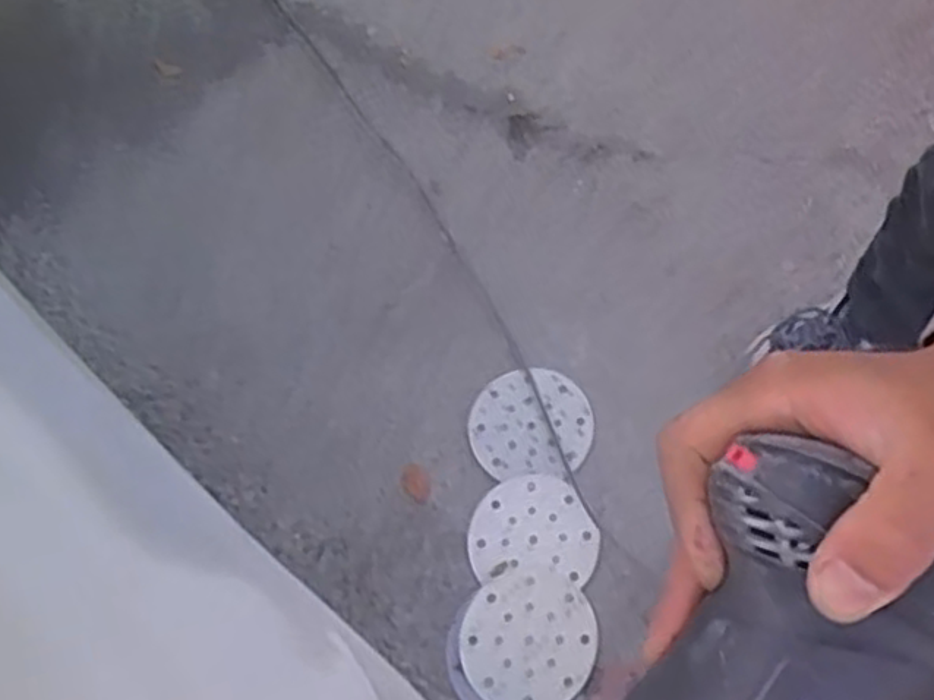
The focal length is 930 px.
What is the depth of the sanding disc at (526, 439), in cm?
110.5
